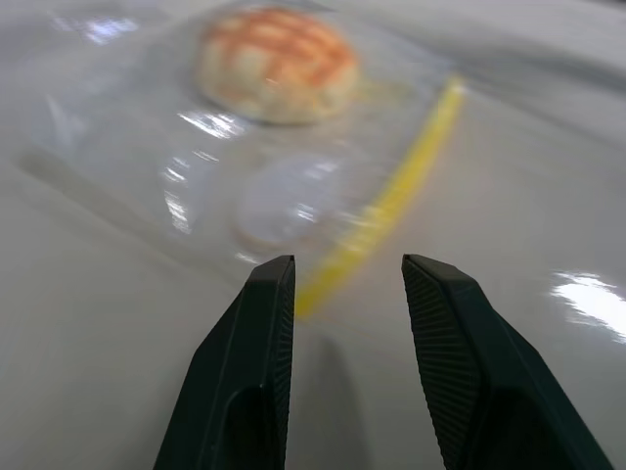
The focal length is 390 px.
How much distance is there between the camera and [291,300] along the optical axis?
0.098 meters

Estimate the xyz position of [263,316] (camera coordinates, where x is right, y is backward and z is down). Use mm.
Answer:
(-9, -70, 14)

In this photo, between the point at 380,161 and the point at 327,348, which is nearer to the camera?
the point at 327,348

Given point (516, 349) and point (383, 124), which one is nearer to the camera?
point (516, 349)

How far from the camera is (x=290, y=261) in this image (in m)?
0.099

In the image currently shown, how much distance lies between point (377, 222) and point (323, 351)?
60 mm

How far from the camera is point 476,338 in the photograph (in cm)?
6.3

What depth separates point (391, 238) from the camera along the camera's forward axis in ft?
0.469

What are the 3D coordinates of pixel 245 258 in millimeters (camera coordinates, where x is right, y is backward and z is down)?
(-23, -131, 7)

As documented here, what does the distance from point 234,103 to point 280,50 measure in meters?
0.045

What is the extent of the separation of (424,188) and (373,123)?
4.9 cm

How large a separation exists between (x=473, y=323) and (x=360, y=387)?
4.5cm

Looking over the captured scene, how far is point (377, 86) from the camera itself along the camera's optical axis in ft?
0.705

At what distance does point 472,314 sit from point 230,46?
0.664ft

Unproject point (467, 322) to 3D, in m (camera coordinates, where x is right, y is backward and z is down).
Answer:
(0.026, -0.066, 0.015)

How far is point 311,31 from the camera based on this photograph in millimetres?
222

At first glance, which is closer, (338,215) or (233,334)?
(233,334)

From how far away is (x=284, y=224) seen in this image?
14.3 cm

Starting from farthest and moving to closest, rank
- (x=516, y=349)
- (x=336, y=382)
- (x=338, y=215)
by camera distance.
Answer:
(x=338, y=215), (x=336, y=382), (x=516, y=349)

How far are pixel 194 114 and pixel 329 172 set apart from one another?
0.075m

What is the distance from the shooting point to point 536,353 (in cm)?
6.4

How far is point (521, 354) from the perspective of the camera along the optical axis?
63mm

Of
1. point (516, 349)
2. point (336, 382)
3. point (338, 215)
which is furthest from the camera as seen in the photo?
point (338, 215)
